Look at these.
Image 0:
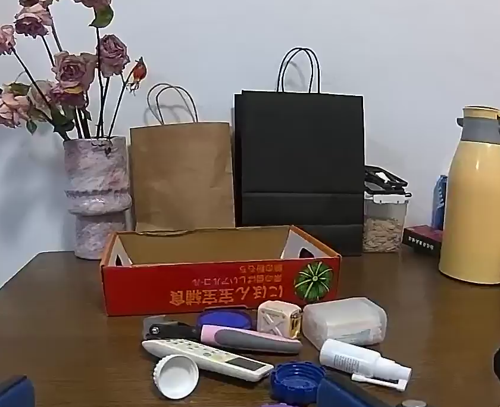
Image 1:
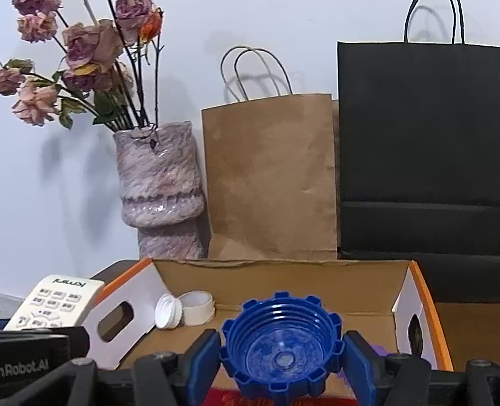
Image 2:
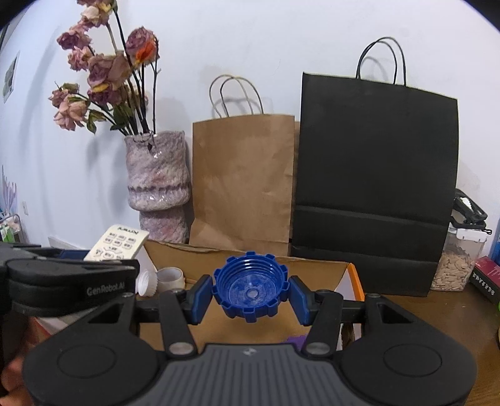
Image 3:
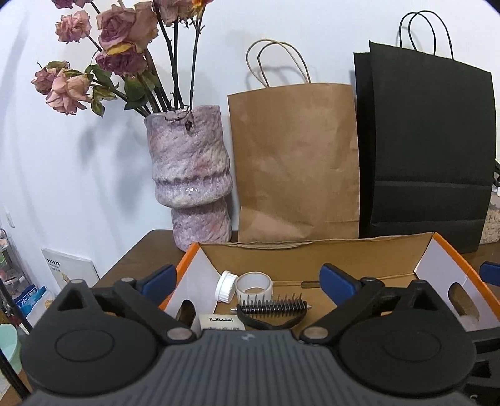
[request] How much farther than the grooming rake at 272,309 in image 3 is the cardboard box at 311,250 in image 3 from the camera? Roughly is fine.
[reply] 4 cm
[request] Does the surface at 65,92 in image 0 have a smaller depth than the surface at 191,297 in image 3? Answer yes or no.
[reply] no
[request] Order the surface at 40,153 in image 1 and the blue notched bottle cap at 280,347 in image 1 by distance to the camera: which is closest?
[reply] the blue notched bottle cap at 280,347 in image 1
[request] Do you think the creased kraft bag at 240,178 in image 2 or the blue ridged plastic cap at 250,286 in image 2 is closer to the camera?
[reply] the blue ridged plastic cap
